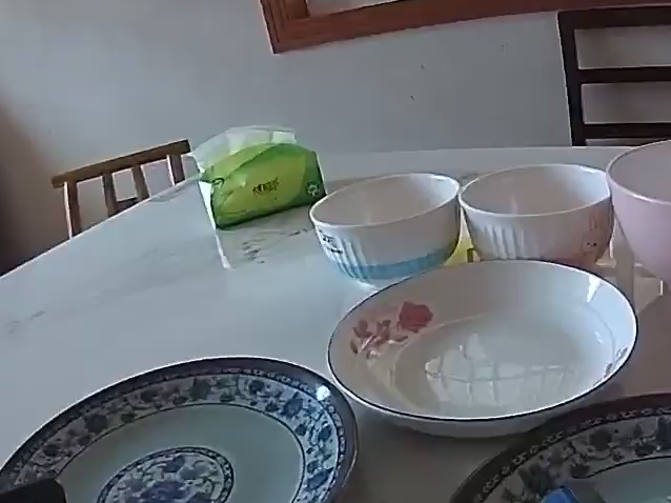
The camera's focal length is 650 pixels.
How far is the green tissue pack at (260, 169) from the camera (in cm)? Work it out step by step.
Physical size: about 12.2 cm
Opposite edges: (202, 185), (315, 155)
Size in pixels = sqrt((315 - 202)^2 + (185 - 155)^2) = 117 px
Distance = focal length * physical size / size in pixels = 650 * 12.2 / 117 = 67.8 cm
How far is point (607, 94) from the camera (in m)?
1.05
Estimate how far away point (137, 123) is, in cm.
180.9
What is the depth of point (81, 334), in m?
0.50
